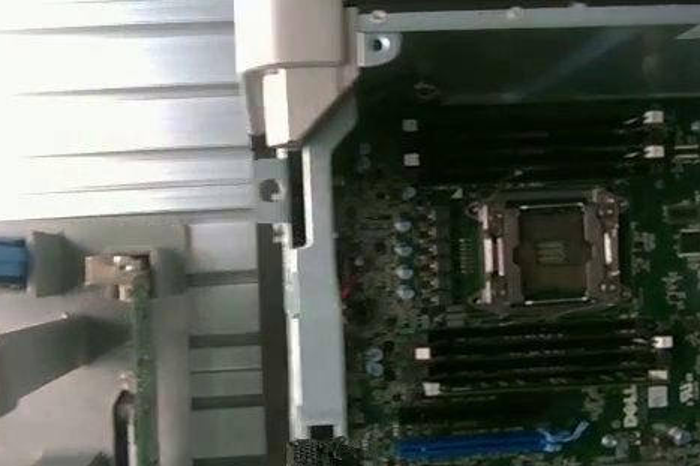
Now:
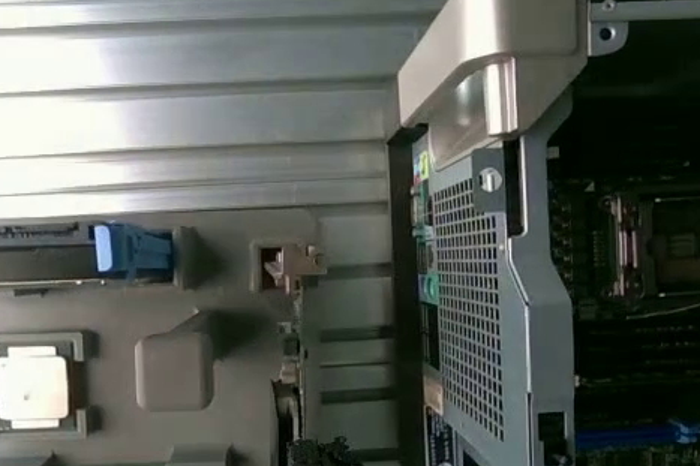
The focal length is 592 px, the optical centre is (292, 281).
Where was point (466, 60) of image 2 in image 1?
[244, 71]
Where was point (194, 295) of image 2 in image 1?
[61, 301]
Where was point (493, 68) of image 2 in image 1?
[269, 79]
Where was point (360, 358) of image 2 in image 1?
[236, 364]
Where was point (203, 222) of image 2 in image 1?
[71, 228]
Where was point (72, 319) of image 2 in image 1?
out of view
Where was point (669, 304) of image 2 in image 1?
[536, 312]
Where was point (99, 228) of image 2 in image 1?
out of view
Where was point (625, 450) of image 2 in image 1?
[494, 458]
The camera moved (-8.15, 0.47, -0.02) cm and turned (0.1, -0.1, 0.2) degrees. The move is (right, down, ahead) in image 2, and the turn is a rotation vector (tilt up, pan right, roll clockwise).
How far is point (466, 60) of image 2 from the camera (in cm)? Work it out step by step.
In image 1: (244, 71)
Lens distortion: small
With the camera's turn undone = (244, 71) rotated by (-0.1, 0.1, -0.2) degrees = (244, 72)
Parallax in x = 244 - 466 = -222 px
Pixels from centre = 244 - 292 = -48 px
Depth = (focal length * move right - pixels from centre * move ahead) / parallax = (592 * (-8.15) - (-48) * (-0.02)) / (-222) = (-4824.8 - 0.96) / (-222) = -4825.76 / (-222) = 21.7 cm
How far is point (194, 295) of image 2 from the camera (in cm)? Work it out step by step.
In image 1: (61, 301)
Lens distortion: small
With the camera's turn undone = (61, 301) rotated by (-0.1, 0.1, -0.2) degrees = (62, 303)
Parallax in x = 62 - 194 = -132 px
Pixels from centre = 62 - 292 = -230 px
Depth = (focal length * move right - pixels from centre * move ahead) / parallax = (592 * (-8.15) - (-230) * (-0.02)) / (-132) = (-4824.8 - 4.6) / (-132) = -4829.4 / (-132) = 36.6 cm
